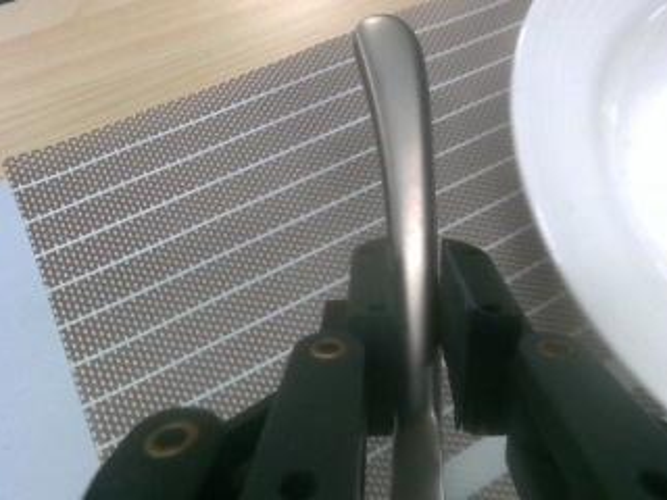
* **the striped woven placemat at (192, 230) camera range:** 15 cm
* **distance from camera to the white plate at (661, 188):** 15 cm
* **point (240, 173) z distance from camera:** 16 cm
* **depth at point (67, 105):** 19 cm
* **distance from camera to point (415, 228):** 9 cm
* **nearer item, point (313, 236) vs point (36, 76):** Point (313, 236)
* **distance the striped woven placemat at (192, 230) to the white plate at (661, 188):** 16 cm
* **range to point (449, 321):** 8 cm
